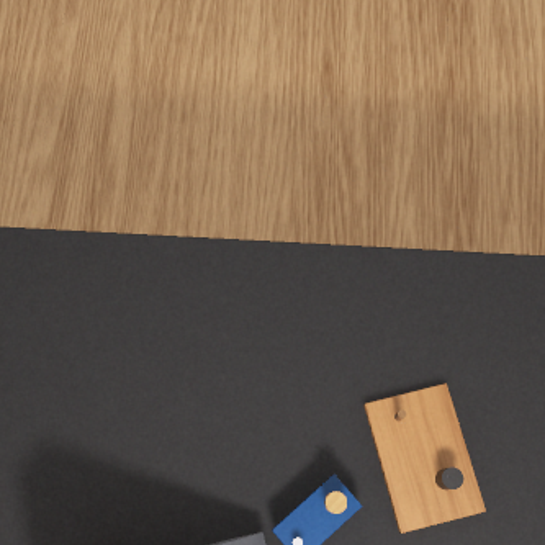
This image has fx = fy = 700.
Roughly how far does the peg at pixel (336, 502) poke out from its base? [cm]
2.6 cm
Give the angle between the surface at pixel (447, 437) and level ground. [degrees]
0°
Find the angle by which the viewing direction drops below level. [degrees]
72°
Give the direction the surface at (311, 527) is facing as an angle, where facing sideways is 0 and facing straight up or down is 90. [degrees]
90°
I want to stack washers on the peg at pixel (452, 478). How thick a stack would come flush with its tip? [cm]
3.2 cm
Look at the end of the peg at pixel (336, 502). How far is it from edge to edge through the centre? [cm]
1.9 cm
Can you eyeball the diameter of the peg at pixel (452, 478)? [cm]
2.0 cm
